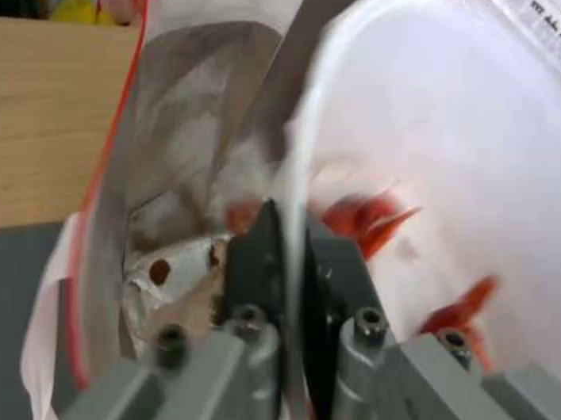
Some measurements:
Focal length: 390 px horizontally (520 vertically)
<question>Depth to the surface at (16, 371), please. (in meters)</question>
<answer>approximately 0.336 meters</answer>
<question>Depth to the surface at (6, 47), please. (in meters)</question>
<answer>approximately 0.478 meters</answer>
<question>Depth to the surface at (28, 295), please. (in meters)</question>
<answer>approximately 0.366 meters</answer>
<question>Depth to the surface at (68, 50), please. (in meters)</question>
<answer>approximately 0.514 meters</answer>
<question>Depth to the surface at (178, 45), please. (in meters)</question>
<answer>approximately 0.286 meters</answer>
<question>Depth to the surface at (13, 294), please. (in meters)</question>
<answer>approximately 0.362 meters</answer>
